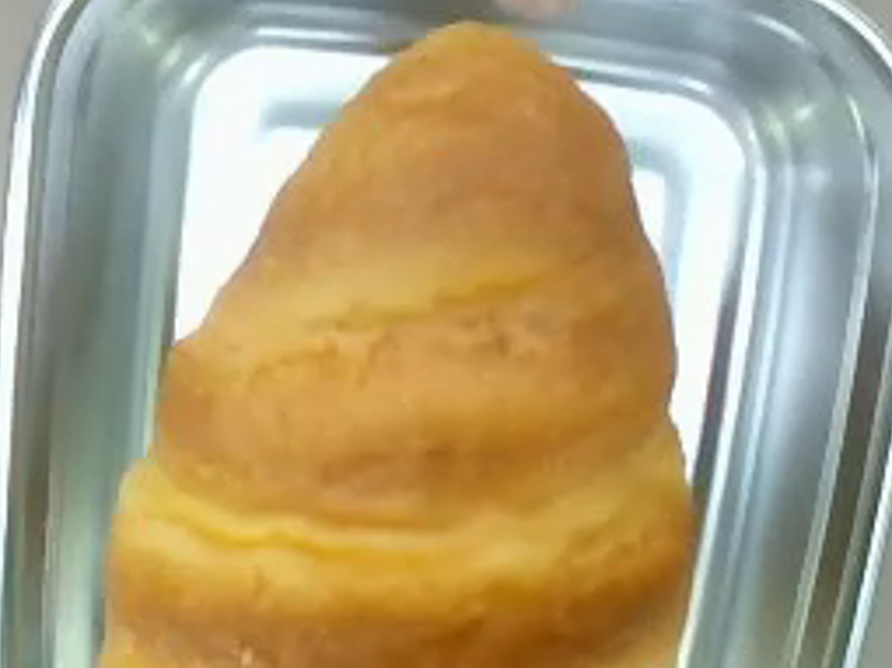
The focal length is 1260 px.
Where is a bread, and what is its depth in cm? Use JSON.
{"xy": [404, 578], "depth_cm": 10.3}
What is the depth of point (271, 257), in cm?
11.0
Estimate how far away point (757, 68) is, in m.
0.18
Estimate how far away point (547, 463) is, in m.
0.10
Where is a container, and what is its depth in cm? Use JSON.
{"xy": [40, 442], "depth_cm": 18.2}
